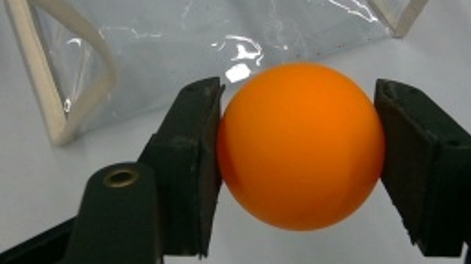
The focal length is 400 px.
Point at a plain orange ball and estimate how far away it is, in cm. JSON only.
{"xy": [299, 145], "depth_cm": 8.1}
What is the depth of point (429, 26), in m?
0.314
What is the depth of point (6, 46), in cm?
24.2
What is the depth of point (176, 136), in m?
0.074
